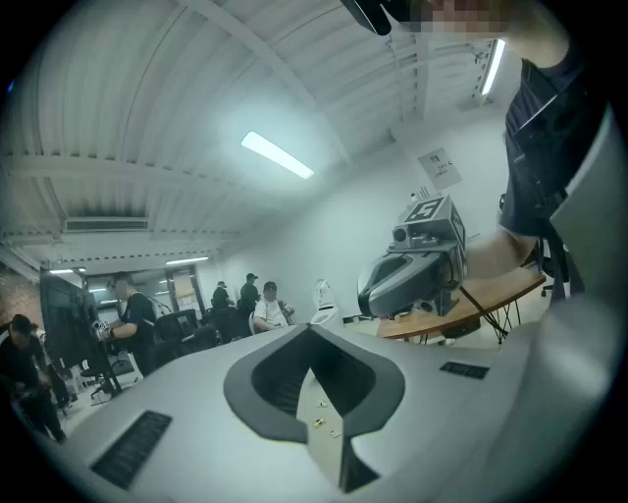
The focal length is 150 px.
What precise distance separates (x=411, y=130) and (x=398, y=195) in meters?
1.198

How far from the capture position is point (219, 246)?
15.198 feet

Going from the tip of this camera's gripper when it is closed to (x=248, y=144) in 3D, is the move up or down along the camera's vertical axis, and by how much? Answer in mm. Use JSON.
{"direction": "up", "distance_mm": 1031}

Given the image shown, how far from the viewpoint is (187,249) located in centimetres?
376.6

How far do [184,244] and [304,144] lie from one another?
154.85 inches

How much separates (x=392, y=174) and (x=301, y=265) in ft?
8.238

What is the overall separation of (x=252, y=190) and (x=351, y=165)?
1.929 m

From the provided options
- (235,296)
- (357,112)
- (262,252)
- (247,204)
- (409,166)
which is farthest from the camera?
(235,296)

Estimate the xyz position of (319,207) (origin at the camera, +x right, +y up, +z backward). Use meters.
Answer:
(0.227, 0.774, -2.928)

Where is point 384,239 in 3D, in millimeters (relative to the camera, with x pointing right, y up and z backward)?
(1286, 115, -2338)

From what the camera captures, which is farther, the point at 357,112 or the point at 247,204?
the point at 247,204

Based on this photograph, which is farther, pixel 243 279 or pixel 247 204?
pixel 243 279

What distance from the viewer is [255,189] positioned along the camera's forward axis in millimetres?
2628

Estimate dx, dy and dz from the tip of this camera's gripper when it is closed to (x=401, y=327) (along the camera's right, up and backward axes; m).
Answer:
(0.541, -0.426, -0.607)

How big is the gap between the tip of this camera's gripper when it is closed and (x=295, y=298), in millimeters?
3402

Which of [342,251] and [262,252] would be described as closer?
[342,251]

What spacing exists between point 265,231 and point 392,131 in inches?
137.93

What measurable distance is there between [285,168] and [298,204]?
36.92 inches

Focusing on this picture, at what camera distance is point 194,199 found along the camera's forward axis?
219.0 cm

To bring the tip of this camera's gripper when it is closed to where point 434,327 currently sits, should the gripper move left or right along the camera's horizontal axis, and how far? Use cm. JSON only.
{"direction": "right", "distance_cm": 64.5}

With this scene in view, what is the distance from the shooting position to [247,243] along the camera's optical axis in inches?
161.51

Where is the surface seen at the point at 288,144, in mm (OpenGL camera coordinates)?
(-276, 1462, -1887)

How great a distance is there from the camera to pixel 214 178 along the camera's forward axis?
6.359 feet

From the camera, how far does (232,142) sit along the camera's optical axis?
151.4 cm

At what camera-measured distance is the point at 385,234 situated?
7.633 ft

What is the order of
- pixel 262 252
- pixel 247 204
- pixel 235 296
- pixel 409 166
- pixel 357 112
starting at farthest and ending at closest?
pixel 235 296
pixel 262 252
pixel 247 204
pixel 409 166
pixel 357 112

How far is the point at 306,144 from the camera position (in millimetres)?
1990
